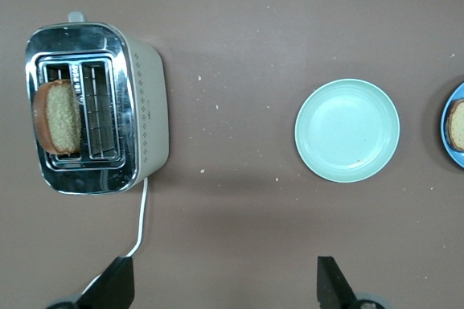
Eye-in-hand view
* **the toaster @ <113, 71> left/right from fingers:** left by 17.6 cm
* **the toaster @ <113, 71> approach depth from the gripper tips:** 28.5 cm
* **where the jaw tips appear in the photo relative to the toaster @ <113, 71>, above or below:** below
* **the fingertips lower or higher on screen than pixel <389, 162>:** lower
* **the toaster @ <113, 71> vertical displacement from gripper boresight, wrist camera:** up by 14.2 cm
